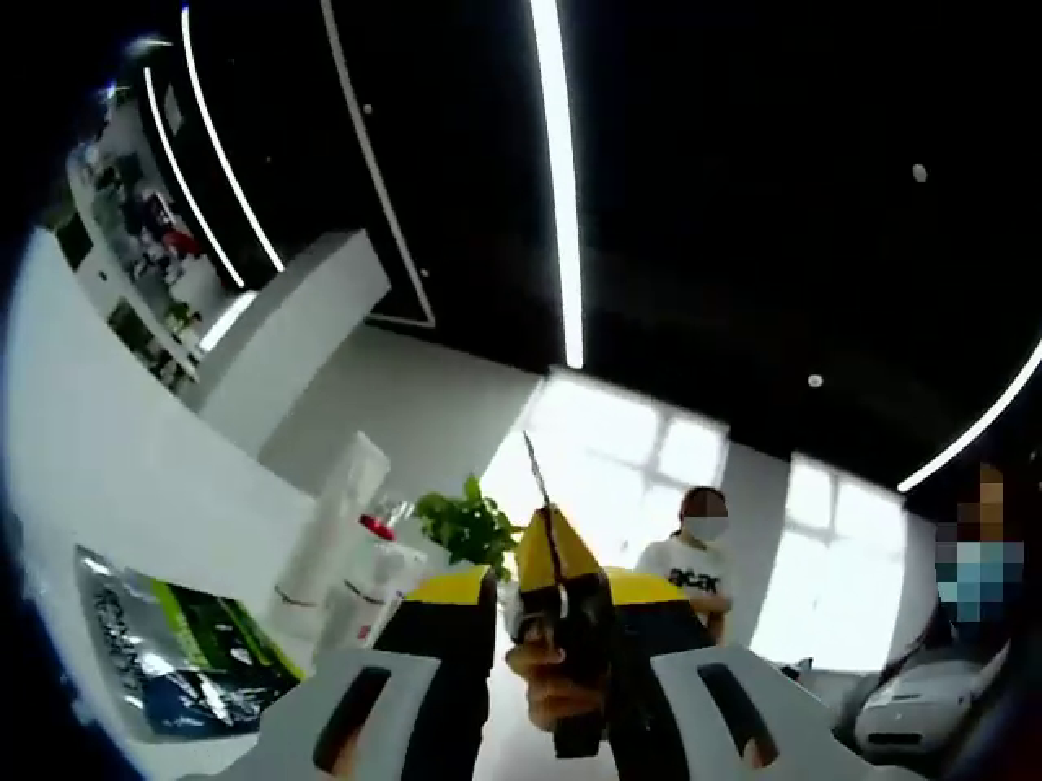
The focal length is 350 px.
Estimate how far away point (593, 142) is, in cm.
148.7
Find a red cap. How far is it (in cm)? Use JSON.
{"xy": [375, 524], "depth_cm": 30.8}
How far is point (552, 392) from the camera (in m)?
3.069
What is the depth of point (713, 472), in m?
2.530
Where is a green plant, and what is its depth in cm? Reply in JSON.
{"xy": [468, 524], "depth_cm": 97.8}
